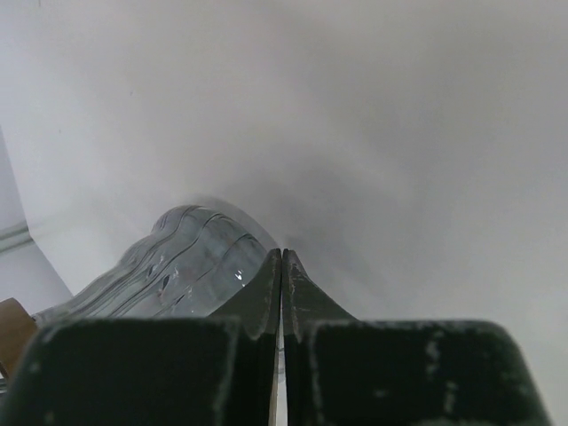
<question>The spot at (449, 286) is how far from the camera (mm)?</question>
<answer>116</answer>
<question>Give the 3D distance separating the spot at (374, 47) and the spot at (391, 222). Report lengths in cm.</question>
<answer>5.6</answer>
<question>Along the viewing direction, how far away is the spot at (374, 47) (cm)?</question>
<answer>10.2</answer>
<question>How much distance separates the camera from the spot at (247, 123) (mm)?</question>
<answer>149</answer>
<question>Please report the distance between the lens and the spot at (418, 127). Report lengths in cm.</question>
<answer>10.3</answer>
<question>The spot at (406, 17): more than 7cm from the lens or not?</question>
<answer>yes</answer>
